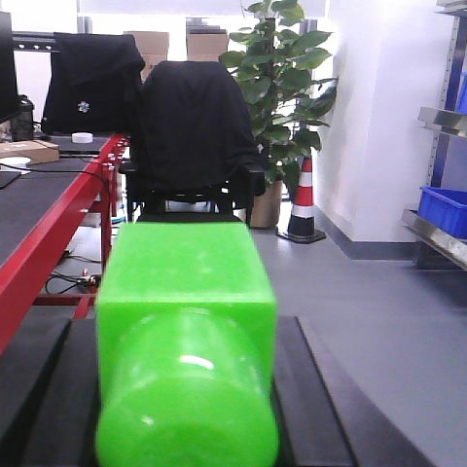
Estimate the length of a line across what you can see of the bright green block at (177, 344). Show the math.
Actual span ≈ 3.3 cm
Endpoints: (98, 344), (273, 344)
Apparent span = 273 − 98 = 175 px
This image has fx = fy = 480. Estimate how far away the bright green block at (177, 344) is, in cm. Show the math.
Distance = focal length × actual span ÷ apparent span = 480 × 3.3 ÷ 175 = 9.1 cm
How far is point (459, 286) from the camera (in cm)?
247.8
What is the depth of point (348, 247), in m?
2.881
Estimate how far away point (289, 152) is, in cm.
305.7
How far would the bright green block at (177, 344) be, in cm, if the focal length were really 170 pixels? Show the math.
Distance = focal length × actual span ÷ apparent span = 170 × 3.3 ÷ 175 = 3.2 cm
